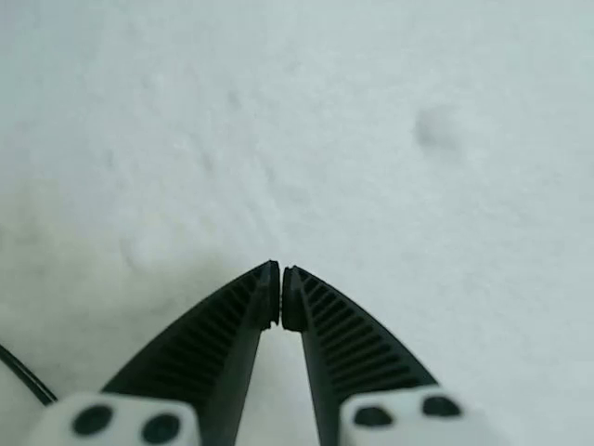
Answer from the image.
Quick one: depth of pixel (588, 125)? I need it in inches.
6.8 inches
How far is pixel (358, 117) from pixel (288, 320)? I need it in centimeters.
9.1 centimeters
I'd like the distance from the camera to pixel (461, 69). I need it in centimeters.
17.8 centimeters
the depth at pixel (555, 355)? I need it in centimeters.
15.8 centimeters
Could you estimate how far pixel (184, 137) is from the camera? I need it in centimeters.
17.4 centimeters
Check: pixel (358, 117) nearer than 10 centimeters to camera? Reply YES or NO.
NO
